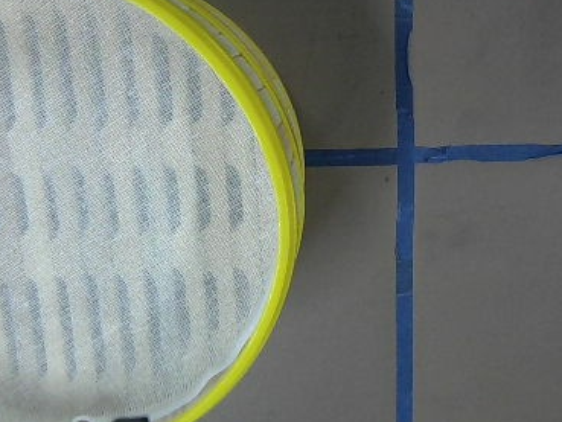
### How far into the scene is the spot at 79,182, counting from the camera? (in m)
approximately 0.327 m

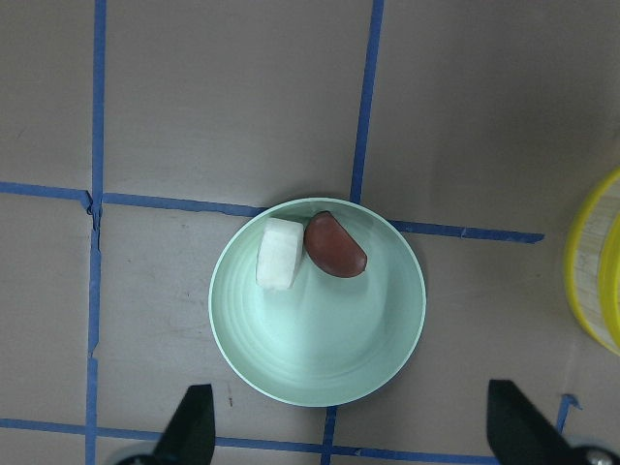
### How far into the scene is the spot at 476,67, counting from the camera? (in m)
approximately 0.406 m

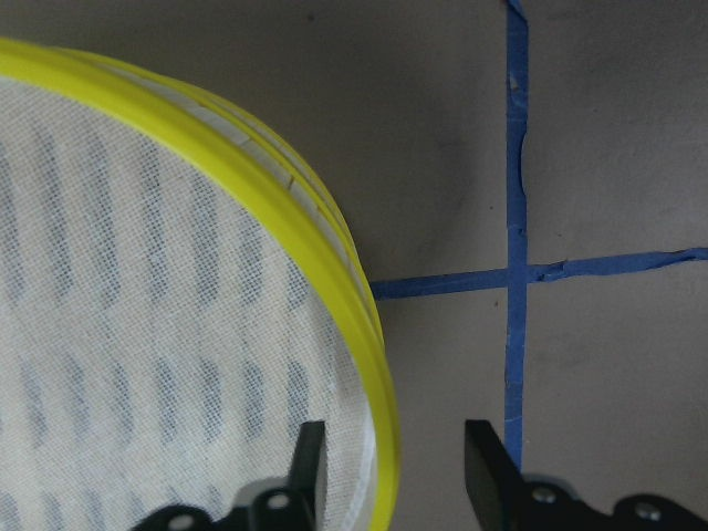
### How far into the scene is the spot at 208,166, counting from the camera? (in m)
approximately 0.113 m

